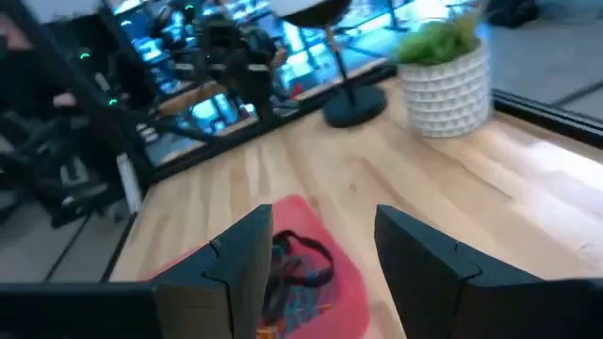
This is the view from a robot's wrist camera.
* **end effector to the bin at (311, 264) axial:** 8.8 in
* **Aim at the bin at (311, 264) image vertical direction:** down
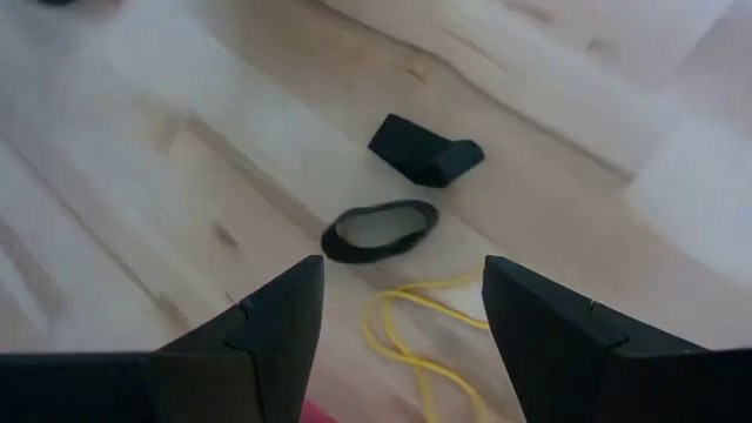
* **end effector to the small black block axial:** 3.1 in
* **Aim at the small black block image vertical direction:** up
